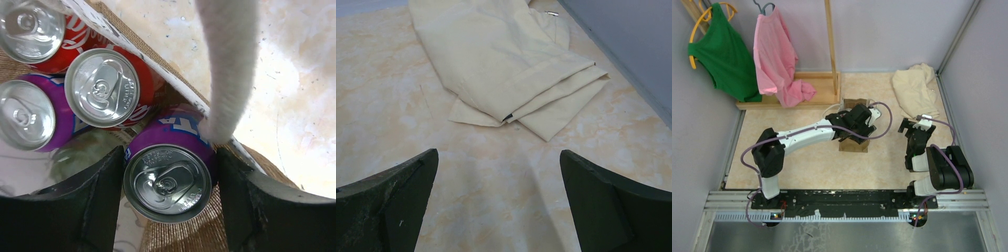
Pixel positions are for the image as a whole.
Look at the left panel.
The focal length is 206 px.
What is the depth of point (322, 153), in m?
0.24
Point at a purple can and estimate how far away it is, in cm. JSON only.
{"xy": [26, 115], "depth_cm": 15.2}
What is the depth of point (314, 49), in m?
0.23
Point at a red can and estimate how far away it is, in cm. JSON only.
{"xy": [105, 87], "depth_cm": 14.2}
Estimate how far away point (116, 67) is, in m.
0.14
